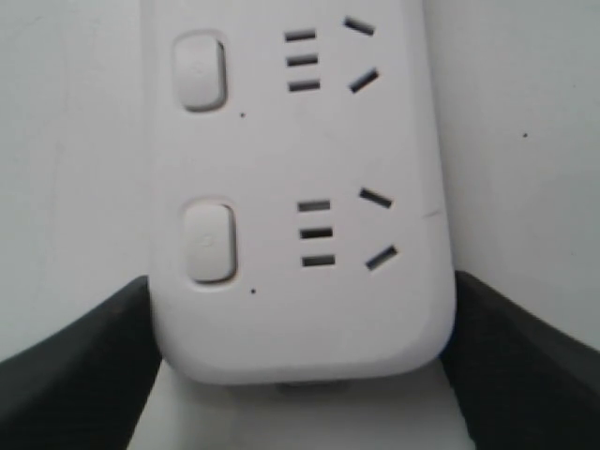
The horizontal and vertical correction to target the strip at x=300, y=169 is 1 mm left and 43 mm up.
